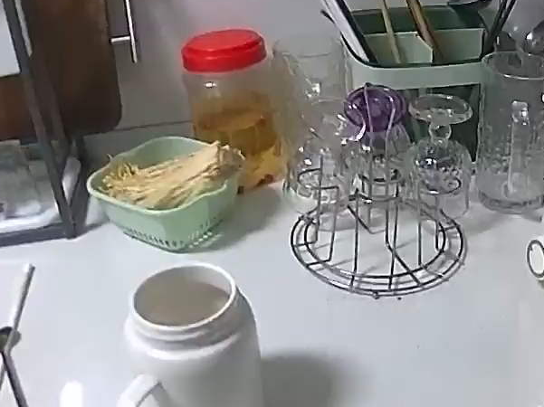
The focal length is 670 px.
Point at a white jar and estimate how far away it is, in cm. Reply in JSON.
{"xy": [190, 330], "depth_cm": 39.7}
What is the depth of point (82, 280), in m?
0.664
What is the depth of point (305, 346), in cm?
54.6
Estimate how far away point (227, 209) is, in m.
0.698
